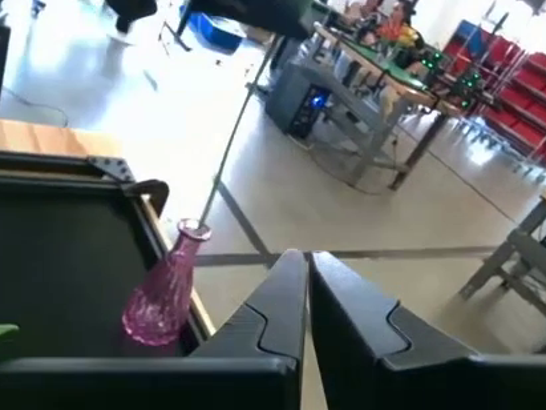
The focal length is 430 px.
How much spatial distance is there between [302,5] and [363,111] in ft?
10.397

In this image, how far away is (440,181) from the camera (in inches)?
172.33

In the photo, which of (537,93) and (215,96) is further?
(537,93)

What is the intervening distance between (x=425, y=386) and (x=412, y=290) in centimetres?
259.2

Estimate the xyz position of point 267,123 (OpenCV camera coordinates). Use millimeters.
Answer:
(-47, -704, 3703)

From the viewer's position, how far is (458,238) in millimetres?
3406

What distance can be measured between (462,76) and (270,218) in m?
1.978

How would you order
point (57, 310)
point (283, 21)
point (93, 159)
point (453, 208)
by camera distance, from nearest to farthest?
1. point (283, 21)
2. point (57, 310)
3. point (93, 159)
4. point (453, 208)

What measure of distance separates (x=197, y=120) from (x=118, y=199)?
8.453 feet

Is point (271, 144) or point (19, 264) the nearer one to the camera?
point (19, 264)

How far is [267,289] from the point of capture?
80 mm

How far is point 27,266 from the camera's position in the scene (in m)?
0.477

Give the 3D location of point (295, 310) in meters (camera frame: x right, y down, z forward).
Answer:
(0.004, 0.017, 0.072)

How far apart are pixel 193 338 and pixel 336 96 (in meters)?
3.217

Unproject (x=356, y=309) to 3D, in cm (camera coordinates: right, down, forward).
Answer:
(1.4, 1.7, 7.2)

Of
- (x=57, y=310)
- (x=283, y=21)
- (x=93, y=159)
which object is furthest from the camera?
(x=93, y=159)

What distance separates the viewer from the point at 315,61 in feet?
12.195

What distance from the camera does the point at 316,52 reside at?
3.732 metres

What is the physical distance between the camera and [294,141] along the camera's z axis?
360.2cm

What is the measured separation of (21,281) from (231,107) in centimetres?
329.0

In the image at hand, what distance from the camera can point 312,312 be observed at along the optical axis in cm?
9.4

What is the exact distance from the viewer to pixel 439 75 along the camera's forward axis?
321.0cm

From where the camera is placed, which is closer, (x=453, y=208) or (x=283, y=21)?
(x=283, y=21)
